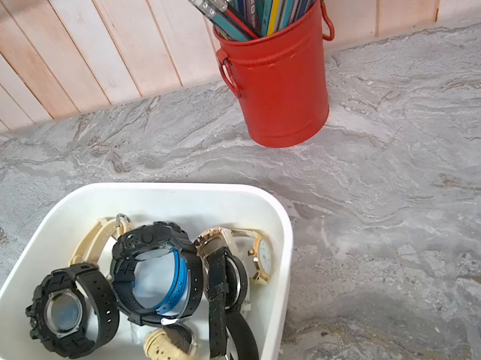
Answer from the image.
Reading the picture as a north-up map, is the watch at pixel (73,290) further north than the red cup at pixel (273,76)?
Answer: no
Which side edge of the frame is the watch at pixel (73,290) closest to: right or left?
Answer: left
To make the red cup at pixel (273,76) bump the watch at pixel (73,290) by a sideways shove, should the shove go rightward or leftward, as the camera sees it?
Answer: leftward
